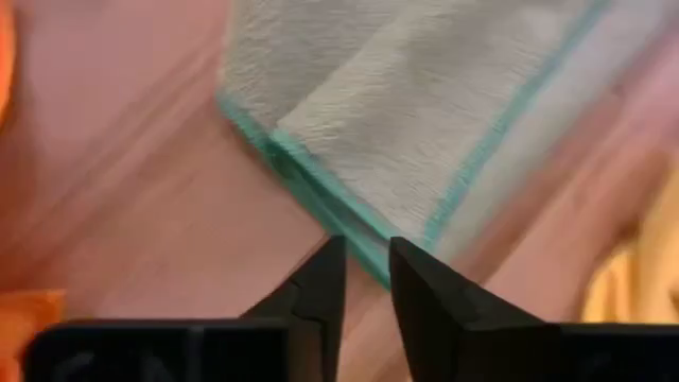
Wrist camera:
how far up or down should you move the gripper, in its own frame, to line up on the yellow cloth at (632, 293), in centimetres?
down by 6.3 cm
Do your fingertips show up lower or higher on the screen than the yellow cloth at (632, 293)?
higher
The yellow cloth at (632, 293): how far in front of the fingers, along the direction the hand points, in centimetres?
6.5 cm
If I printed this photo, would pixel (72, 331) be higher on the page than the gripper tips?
no
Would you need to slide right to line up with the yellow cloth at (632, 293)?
yes
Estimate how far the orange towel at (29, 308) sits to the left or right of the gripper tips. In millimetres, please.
left by 111 mm
